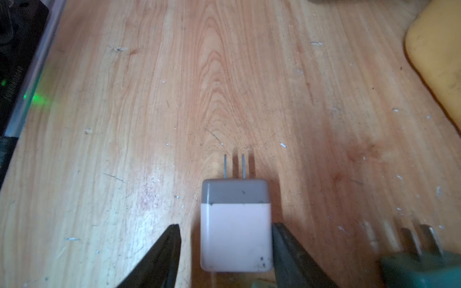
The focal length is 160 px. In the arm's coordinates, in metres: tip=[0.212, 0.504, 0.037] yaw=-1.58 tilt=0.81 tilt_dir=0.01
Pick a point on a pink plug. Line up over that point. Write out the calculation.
Pink plug: at (235, 239)
Spot straight below the gripper: (226, 232)
Error right in the image ~ 0.005 m
Error up in the image ~ -0.002 m
Image right, in the arm's axes = (cos(yaw), sin(yaw)) = (cos(-1.58), sin(-1.58)) = (-0.009, -1.000)
Image up, in the arm's axes = (-sin(yaw), cos(yaw)) = (1.000, -0.009)
Move = error right * image right + error up * image up = 0.005 * (-0.009, -1.000) + (-0.002) * (1.000, -0.009) = (-0.002, -0.005) m
Target = tip + move = (0.212, 0.504) + (-0.002, -0.005) = (0.210, 0.499) m
Length of the move = sqrt((-0.002)**2 + (-0.005)**2) = 0.005 m
Lined up before the move (within 0.02 m)? 0.005 < 0.02, so yes
